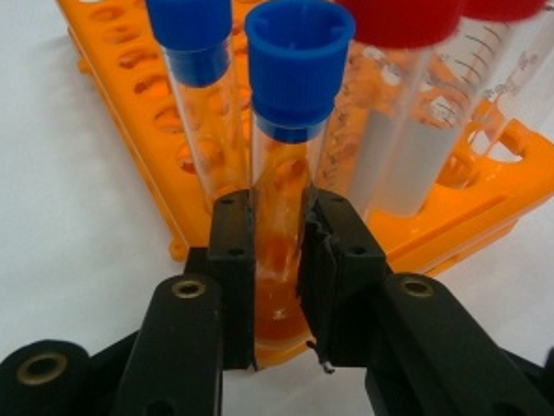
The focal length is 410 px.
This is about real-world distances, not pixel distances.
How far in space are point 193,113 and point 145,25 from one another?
0.459 ft

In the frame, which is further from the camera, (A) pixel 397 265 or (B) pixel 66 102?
(B) pixel 66 102

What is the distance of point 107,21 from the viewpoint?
0.191 metres

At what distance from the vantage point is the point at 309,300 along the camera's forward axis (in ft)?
0.293

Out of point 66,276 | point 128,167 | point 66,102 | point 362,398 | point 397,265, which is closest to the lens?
point 397,265

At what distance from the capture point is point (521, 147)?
14.4cm

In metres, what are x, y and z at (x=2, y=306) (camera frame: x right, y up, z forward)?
(-0.108, -0.039, 0.150)

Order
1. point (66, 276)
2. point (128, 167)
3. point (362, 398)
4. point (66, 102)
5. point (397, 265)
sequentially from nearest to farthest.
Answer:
point (397, 265) < point (362, 398) < point (66, 276) < point (128, 167) < point (66, 102)

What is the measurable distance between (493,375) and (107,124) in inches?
8.30

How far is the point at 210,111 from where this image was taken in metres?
0.075

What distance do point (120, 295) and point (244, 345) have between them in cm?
9.3

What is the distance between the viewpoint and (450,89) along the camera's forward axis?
0.280ft

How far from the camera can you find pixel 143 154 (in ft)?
0.456

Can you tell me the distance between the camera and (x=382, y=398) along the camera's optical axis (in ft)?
0.242

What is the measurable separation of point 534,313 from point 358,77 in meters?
0.132

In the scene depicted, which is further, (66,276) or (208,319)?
(66,276)

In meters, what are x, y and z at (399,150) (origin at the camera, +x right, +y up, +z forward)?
(0.030, 0.014, 0.102)

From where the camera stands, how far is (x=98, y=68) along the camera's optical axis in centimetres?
16.8

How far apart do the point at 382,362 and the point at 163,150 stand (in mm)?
98

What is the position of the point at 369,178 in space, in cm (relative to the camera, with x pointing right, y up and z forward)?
(2.0, 0.6, 9.1)

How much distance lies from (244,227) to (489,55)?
0.057m

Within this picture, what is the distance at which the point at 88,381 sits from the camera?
2.27 inches
